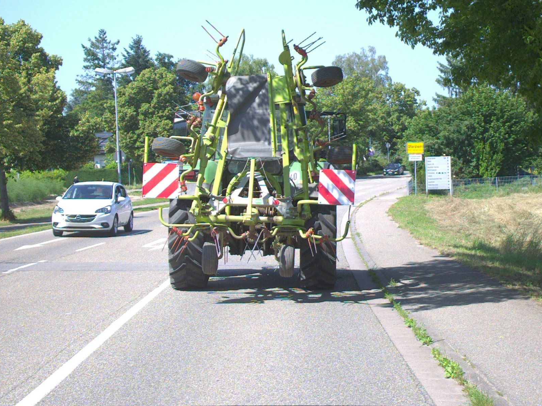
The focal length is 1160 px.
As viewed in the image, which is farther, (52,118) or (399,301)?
(52,118)

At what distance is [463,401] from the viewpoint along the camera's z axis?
26.6ft

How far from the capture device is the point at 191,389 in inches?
336

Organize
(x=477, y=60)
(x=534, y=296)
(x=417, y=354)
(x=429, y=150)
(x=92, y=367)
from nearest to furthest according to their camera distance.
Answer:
(x=92, y=367) < (x=417, y=354) < (x=534, y=296) < (x=477, y=60) < (x=429, y=150)

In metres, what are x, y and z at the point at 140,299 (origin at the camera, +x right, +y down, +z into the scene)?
(-1.68, 1.24, 15.02)

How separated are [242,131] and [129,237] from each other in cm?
1761

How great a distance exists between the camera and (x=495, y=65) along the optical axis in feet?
57.7

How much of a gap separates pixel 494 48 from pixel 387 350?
11.5 metres

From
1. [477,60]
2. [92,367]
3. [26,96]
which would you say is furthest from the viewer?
[26,96]

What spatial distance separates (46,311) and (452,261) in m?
8.73

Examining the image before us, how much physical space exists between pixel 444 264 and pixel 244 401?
11.9m

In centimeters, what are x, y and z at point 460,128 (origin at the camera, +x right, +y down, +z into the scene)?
(1125, -438, 6895)

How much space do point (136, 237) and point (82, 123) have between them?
69.8 ft

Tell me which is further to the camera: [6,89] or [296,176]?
[6,89]

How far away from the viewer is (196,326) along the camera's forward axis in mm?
12214

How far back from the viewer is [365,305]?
46.9 ft

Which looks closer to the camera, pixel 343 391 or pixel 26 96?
pixel 343 391

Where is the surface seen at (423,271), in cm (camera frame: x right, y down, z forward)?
(241, 108, 1830)

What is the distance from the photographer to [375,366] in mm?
9627

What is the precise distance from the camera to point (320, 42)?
14.1 m

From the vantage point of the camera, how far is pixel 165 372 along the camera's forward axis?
9.26 metres

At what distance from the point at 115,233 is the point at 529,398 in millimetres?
25099

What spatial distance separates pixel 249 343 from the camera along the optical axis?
10.9 m
